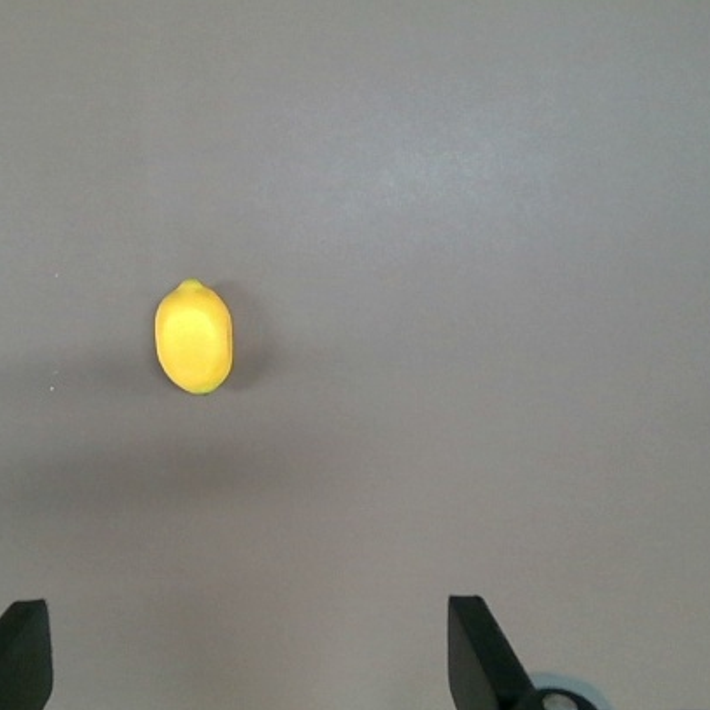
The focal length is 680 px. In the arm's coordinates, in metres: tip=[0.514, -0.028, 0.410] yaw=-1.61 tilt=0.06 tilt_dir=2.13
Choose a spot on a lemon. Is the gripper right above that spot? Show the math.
Lemon: at (194, 318)
Spot straight below the gripper: (300, 361)
Error right in the picture ≈ -0.079 m
Error up in the picture ≈ 0.042 m
Picture right, in the arm's axes = (cos(yaw), sin(yaw)) = (cos(-1.61), sin(-1.61)) = (-0.039, -0.999)
Picture up, in the arm's axes = (-sin(yaw), cos(yaw)) = (0.999, -0.039)
Move = error right × picture right + error up × picture up = -0.079 × (-0.039, -0.999) + 0.042 × (0.999, -0.039) = (0.045, 0.077) m
New position = tip + move = (0.514, -0.028) + (0.045, 0.077) = (0.559, 0.049) m
Length of the move = √(0.045² + 0.077²) = 0.089 m
Lined up (within 0.02 m)? 0.089 ≥ 0.02, so no
